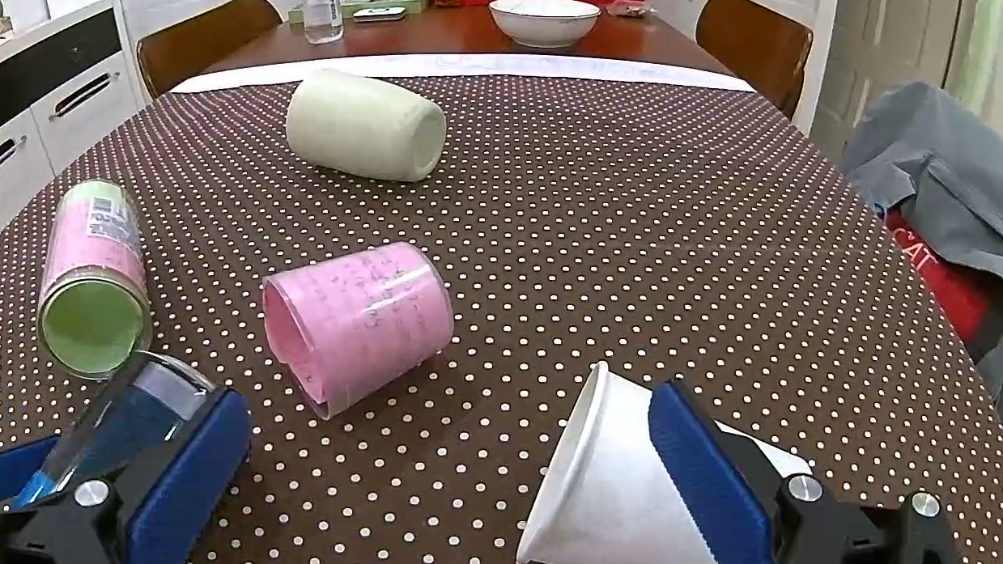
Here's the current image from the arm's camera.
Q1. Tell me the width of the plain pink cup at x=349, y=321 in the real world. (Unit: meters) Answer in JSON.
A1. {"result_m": 0.058}

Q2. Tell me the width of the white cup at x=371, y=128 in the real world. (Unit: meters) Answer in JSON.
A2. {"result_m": 0.071}

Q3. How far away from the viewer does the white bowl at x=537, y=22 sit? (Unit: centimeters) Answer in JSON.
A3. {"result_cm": 64.5}

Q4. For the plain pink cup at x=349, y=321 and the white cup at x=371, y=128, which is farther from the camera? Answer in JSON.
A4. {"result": "white cup"}

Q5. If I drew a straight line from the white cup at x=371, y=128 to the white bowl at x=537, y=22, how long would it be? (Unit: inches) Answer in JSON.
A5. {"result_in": 16.7}

